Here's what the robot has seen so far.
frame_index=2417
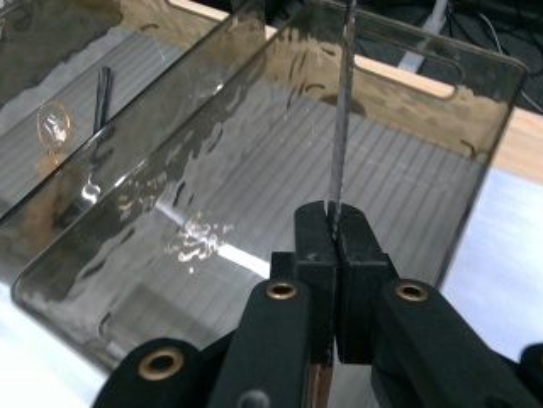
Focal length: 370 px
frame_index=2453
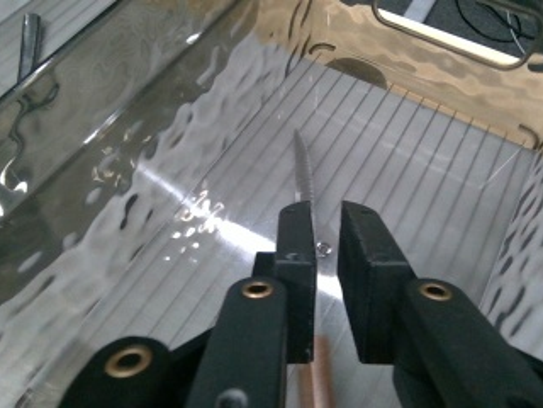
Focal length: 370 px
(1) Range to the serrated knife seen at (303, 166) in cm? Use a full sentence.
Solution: The serrated knife seen at (303, 166) has a depth from the camera of 20.0 cm.
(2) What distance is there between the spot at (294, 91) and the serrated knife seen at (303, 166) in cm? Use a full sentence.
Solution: From the spot at (294, 91) to the serrated knife seen at (303, 166) it is 5.4 cm.
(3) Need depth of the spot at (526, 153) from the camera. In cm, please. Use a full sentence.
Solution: The image puts the spot at (526, 153) at a depth of 20.0 cm.
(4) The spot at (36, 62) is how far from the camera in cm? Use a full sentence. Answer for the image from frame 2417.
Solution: The camera depth at the spot at (36, 62) is 31.2 cm.
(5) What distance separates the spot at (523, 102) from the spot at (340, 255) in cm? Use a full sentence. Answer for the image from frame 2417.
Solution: Between the spot at (523, 102) and the spot at (340, 255), the distance is 142.5 cm.
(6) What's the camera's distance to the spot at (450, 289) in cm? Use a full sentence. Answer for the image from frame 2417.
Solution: The spot at (450, 289) has a depth from the camera of 22.2 cm.
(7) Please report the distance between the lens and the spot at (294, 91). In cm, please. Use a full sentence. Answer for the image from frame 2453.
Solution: The estimated depth of the spot at (294, 91) from the camera is 22.4 cm.
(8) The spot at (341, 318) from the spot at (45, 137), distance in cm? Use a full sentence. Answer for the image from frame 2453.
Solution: As the crow flies, the spot at (341, 318) to the spot at (45, 137) is 14.3 cm.
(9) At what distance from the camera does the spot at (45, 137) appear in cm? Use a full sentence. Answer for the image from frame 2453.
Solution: The image puts the spot at (45, 137) at a depth of 14.7 cm.
